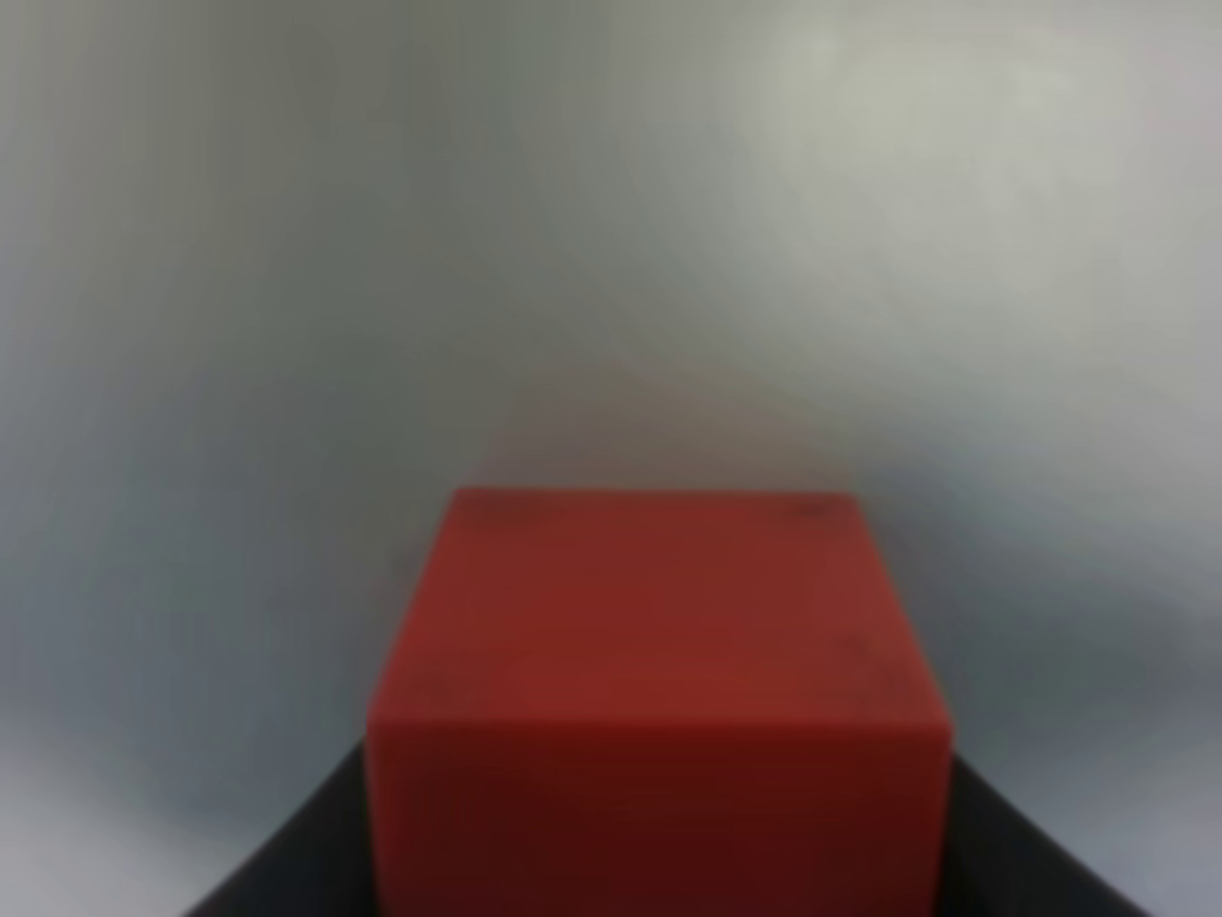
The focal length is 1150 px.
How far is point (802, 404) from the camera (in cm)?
11.8
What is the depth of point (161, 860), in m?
0.14
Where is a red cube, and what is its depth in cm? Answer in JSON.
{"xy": [657, 709], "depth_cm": 8.6}
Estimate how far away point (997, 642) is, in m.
0.13
